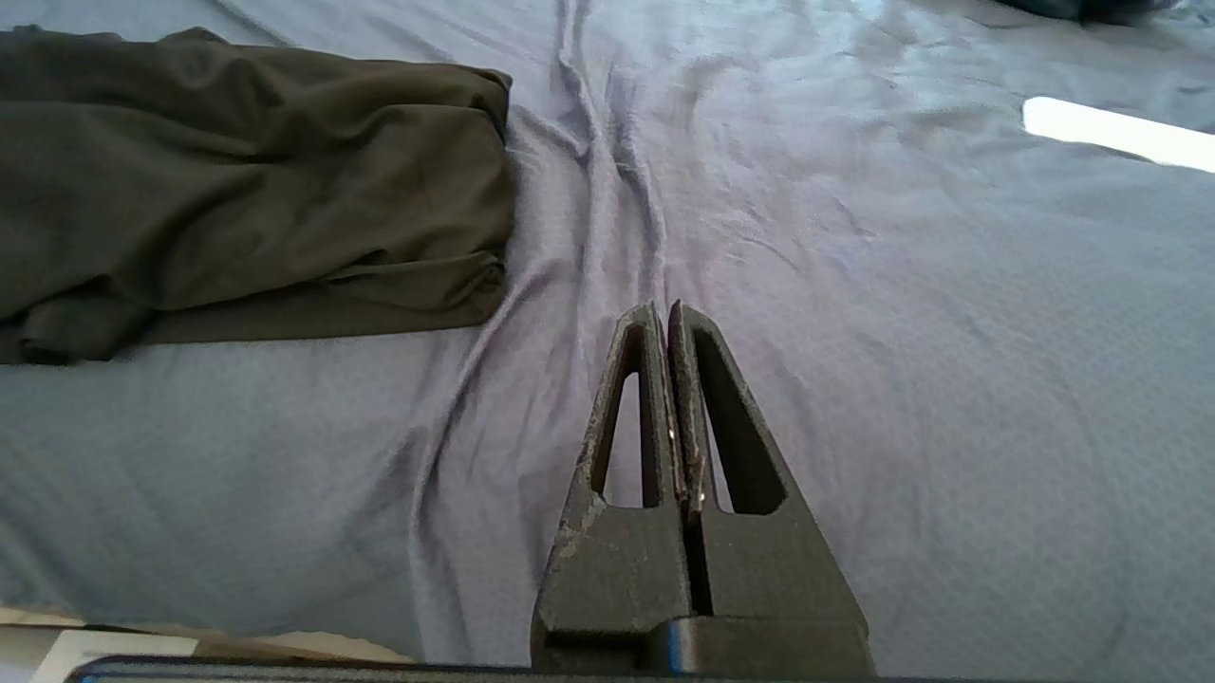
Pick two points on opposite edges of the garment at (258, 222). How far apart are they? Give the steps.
Real span: about 15.6 cm
Endpoints: (258, 46), (258, 340)
Span in the image = 340 - 46 = 294 px
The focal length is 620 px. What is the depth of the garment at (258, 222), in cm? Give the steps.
Distance = focal length * real span / span in the image = 620 * 15.6 / 294 = 32.9 cm
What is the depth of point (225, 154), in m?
0.31
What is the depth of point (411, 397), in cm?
29.1
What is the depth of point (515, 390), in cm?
29.4
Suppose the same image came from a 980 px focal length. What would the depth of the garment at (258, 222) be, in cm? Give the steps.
Distance = focal length * real span / span in the image = 980 * 15.6 / 294 = 52.0 cm
